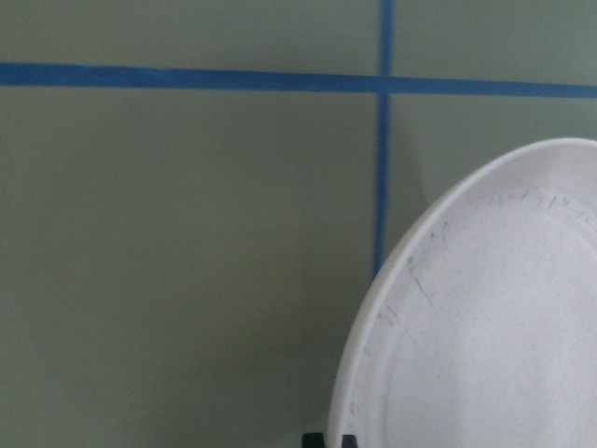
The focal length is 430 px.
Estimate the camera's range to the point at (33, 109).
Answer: 178 mm
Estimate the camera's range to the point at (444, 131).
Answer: 265 mm
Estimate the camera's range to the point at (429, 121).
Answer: 260 mm
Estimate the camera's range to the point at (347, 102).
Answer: 237 mm
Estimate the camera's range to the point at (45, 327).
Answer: 187 mm
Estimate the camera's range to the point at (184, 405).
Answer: 214 mm
